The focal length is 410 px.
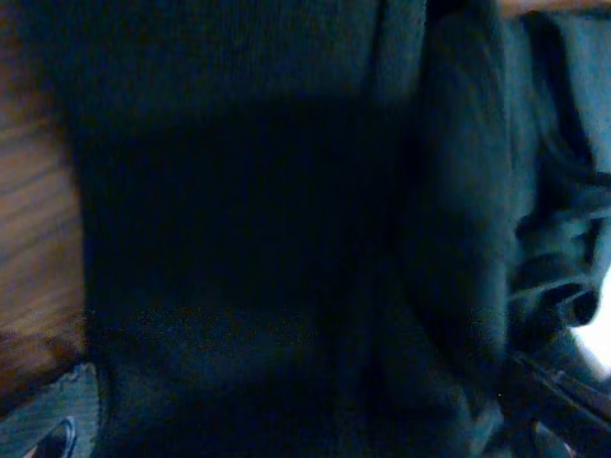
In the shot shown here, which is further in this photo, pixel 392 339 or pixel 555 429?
pixel 392 339

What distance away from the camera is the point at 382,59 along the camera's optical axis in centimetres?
12.3

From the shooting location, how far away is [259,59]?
10.8cm

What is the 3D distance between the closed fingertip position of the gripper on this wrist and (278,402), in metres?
0.02

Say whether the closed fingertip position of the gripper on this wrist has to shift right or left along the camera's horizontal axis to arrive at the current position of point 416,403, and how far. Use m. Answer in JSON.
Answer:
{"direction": "right", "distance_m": 0.030}

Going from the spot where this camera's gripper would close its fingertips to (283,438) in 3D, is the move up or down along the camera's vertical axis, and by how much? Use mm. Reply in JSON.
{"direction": "down", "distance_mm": 23}

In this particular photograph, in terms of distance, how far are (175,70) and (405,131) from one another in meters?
0.07

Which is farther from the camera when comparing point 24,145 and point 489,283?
point 489,283

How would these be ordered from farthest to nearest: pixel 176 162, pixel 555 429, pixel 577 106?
1. pixel 577 106
2. pixel 176 162
3. pixel 555 429

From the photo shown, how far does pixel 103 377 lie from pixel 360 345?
0.07 meters

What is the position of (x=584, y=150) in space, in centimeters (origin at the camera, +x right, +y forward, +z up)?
(12.5, 18.4, 3.5)

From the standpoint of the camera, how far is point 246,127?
108 mm

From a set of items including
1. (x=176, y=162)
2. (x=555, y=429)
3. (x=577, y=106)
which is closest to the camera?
(x=555, y=429)

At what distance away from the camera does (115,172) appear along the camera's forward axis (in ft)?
0.31

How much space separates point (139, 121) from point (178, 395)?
6.8cm

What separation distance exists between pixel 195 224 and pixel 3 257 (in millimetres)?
41

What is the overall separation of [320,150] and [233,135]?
0.03 m

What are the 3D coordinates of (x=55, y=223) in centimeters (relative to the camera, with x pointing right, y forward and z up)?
(-5.6, 9.1, 0.1)

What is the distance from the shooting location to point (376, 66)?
0.12 metres

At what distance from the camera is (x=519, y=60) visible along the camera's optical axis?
0.556ft

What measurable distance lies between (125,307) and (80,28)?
0.06 metres

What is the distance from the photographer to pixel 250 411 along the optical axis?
0.11 m

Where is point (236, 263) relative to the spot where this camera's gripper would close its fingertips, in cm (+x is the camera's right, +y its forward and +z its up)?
(-1.6, 1.4, 2.5)

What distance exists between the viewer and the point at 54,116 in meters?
0.09

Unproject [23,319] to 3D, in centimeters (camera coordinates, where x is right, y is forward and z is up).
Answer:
(-6.2, 8.9, -2.0)

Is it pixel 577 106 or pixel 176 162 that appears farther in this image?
pixel 577 106

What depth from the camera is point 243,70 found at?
0.348 ft
